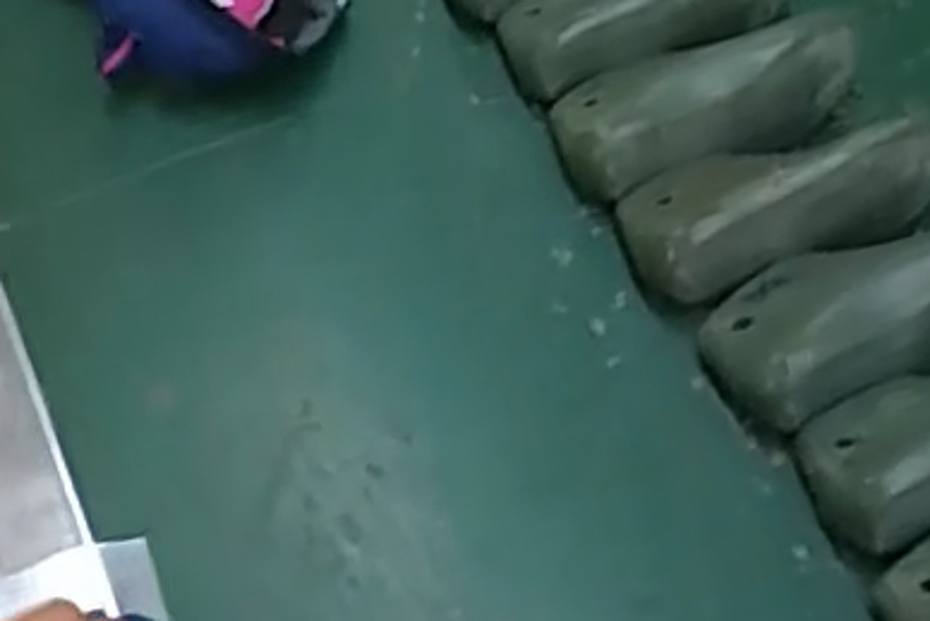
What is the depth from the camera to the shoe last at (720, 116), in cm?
72.9
